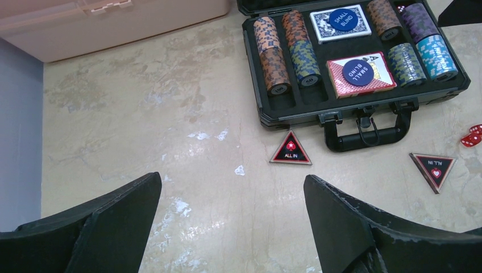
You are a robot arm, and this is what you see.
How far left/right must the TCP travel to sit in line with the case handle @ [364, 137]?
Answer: 7.8 in right
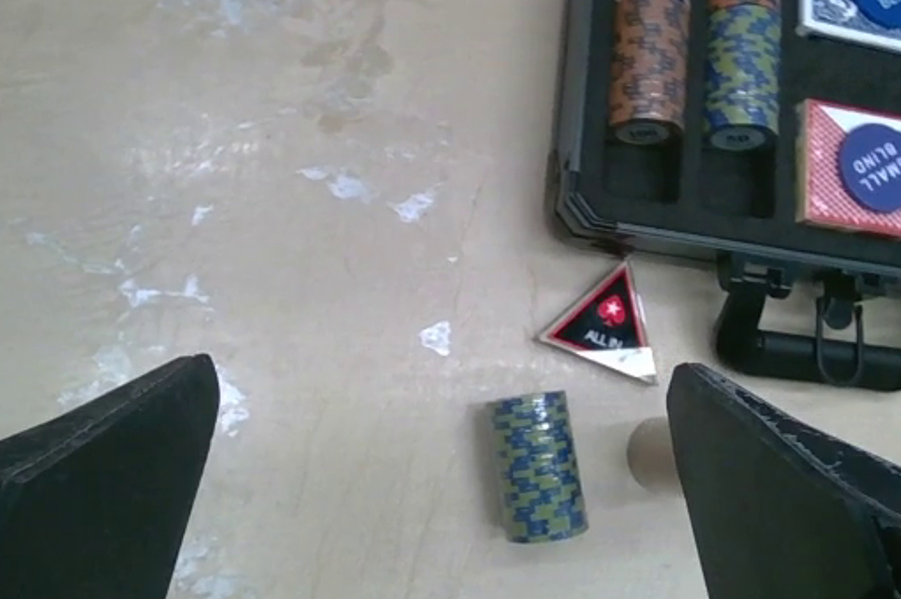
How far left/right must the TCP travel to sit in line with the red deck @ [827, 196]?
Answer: 7.2 in right
